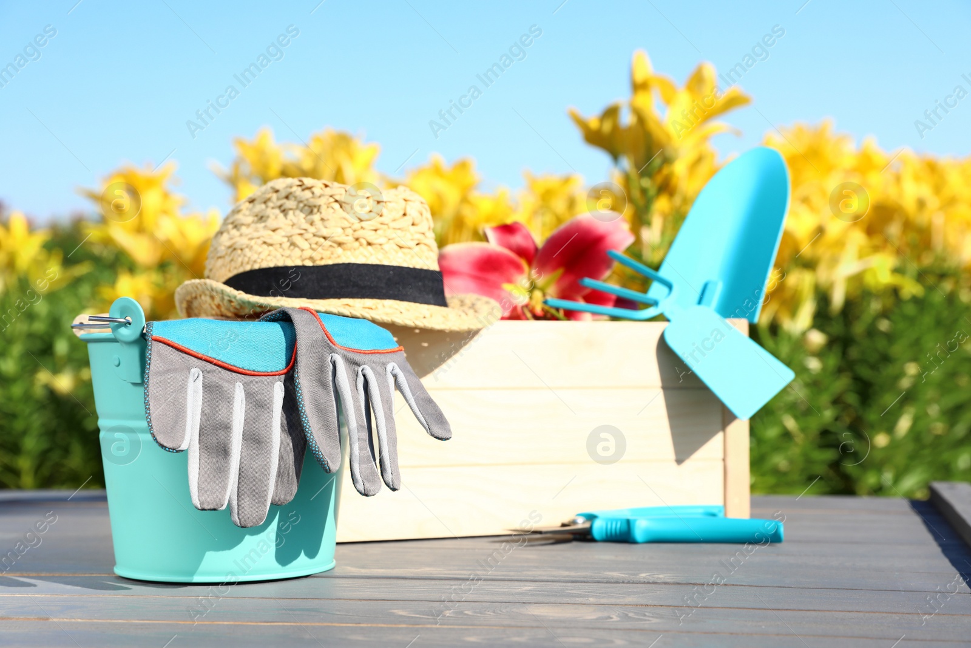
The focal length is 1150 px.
Need depth of the straw hat @ <332, 259> from the camera. Use centimetres. Answer: Estimated at 91.1 cm.
The wooden crate @ <553, 430> is how far from the camera? Use centimetres. Answer: It's roughly 102.1 cm from the lens.
The blue-handled scissors @ <669, 526> vs the turquoise metal bucket @ <168, 503>: how much deeper into the scene is the first? Use centimetres. Answer: It's 15.7 cm deeper.
The point at <530, 409> further away than the gardening glove @ <226, 410>? Answer: Yes.
Need the closer of the point at <314, 416> and the point at <439, 181> to the camera. Answer: The nearer one is the point at <314, 416>.
Tell me if the point at <718, 458> is nearer to the camera than 60 cm. Answer: No.
